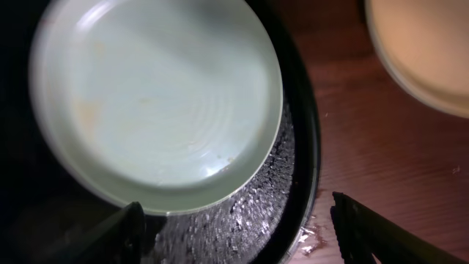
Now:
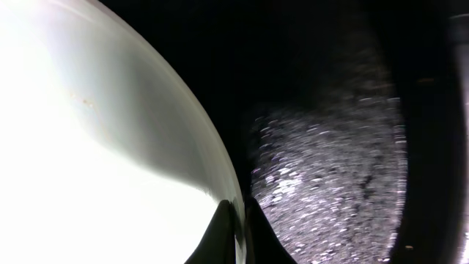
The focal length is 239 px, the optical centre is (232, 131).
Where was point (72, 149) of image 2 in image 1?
[129, 114]
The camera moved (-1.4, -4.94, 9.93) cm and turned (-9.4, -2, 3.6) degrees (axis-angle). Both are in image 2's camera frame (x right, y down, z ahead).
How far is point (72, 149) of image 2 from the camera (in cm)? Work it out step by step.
Match in image 1: (129, 114)
Lens distortion: small
With the camera's turn undone = (129, 114) rotated by (9.4, 2, -3.6) degrees = (134, 81)
Shift in y = 81 - 149 = -68 px
Pixels from centre = 81 - 131 = -50 px
Depth = (focal length * move down - pixels from centre * move ahead) / shift = (239 * (-4.94) - (-50) * 9.93) / (-68) = (-1180.66 - (-496.5)) / (-68) = -684.16 / (-68) = 10.1 cm
